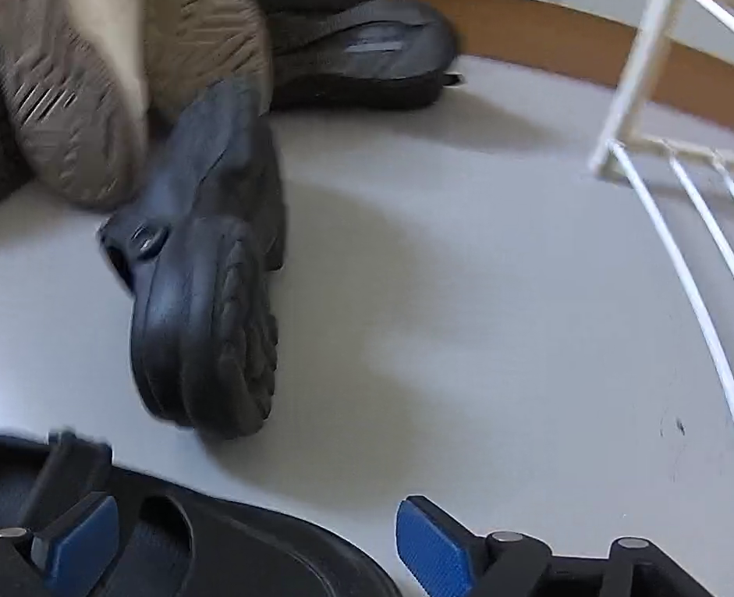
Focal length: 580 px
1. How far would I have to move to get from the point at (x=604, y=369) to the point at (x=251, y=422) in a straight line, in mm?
238 mm
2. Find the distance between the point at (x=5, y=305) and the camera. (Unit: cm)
37.6 cm
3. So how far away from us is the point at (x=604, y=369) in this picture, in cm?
36.9 cm
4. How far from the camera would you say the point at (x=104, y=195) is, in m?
0.426 m
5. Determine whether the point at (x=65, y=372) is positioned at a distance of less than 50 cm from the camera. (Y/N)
Y
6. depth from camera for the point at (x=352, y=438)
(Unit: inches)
12.8 in
